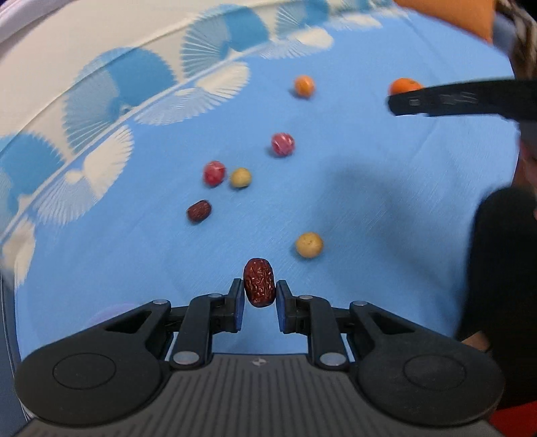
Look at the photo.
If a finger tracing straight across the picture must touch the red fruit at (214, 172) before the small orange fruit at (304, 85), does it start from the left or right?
Left.
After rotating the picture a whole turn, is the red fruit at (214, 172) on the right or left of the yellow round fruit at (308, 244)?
Left.
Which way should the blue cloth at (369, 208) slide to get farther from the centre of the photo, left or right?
Right.
